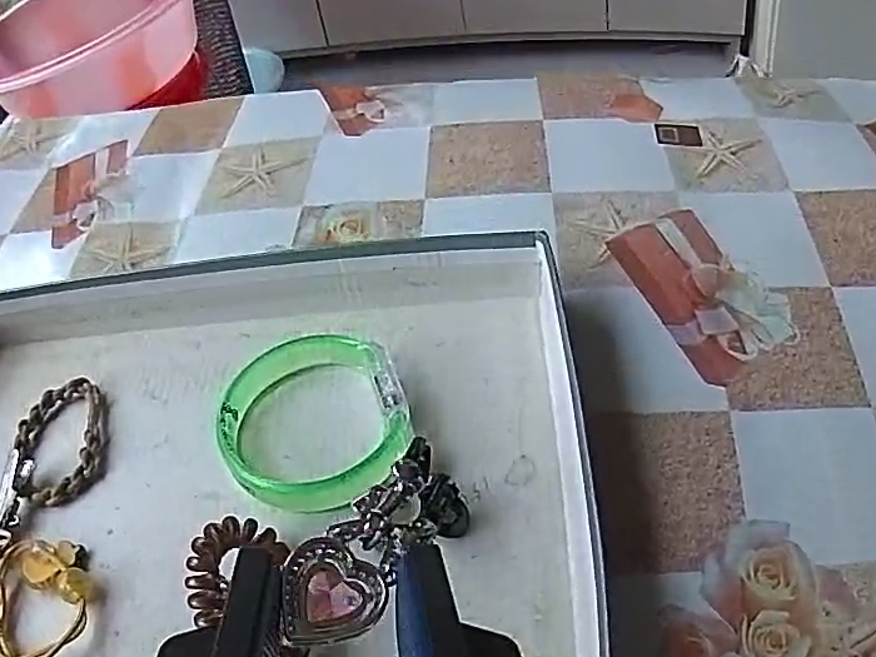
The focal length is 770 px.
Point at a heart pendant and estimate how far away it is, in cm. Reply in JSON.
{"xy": [336, 595], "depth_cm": 12.9}
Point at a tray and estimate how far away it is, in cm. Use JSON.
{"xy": [467, 312], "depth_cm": 31.9}
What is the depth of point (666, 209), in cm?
33.9
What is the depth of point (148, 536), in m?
0.280
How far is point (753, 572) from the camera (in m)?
0.225
